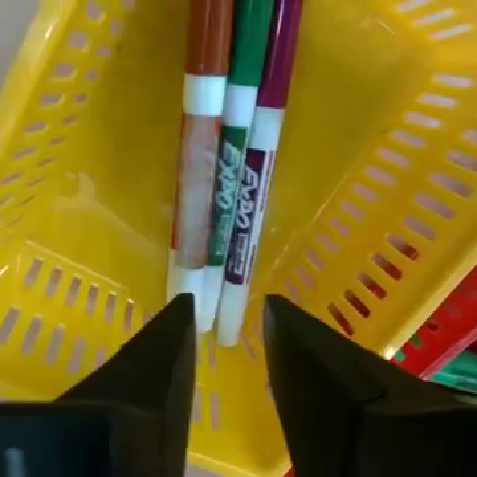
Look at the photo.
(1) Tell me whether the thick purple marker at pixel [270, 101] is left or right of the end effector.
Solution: right
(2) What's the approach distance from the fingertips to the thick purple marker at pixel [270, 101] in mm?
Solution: 38 mm
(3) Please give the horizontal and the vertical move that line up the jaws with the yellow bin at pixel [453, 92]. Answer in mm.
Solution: right: 68 mm, up: 54 mm
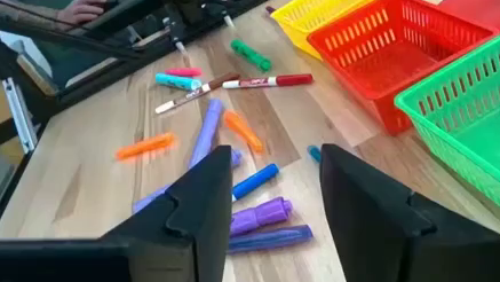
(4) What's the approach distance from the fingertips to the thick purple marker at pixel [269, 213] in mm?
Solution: 146 mm
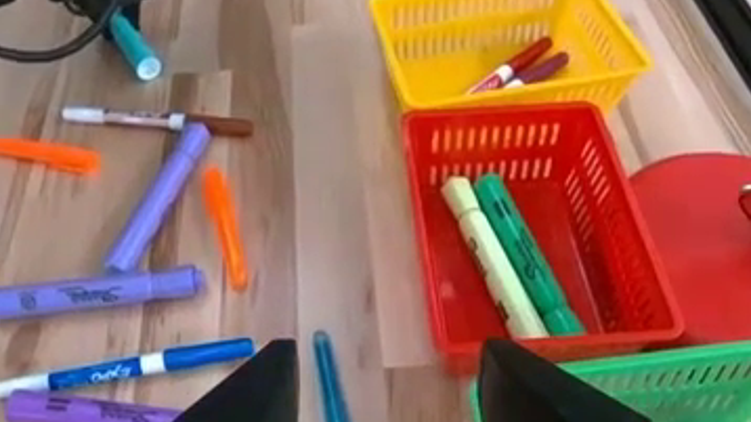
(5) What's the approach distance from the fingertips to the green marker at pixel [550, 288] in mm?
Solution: 235 mm
